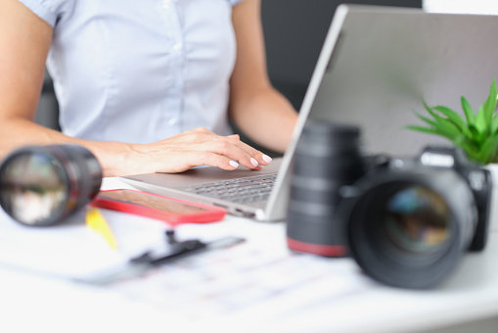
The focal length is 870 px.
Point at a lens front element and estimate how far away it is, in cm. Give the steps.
Location: (417, 219)
Opposite edges: (388, 198), (444, 241)
Apparent size = √((444 - 388)² + (241 - 198)²) = 71 px
Actual size ≈ 4.9 cm
Distance = focal length · actual size / apparent size = 870 · 4.9 / 71 = 60.0 cm
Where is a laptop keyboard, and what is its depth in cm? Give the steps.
Location: (238, 188)
Opposite edges: (187, 191), (272, 186)
Apparent size = √((272 - 187)² + (191 - 186)²) = 85 px
Actual size ≈ 8.3 cm
Distance = focal length · actual size / apparent size = 870 · 8.3 / 85 = 85.0 cm
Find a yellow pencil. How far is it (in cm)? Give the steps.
Location: (100, 226)
Opposite edges: (87, 209), (116, 248)
Apparent size = √((116 - 87)² + (248 - 209)²) = 49 px
Actual size ≈ 4.0 cm
Distance = focal length · actual size / apparent size = 870 · 4.0 / 49 = 71.0 cm
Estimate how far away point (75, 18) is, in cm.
119.6
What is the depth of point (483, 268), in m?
0.633
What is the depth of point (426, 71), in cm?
75.5
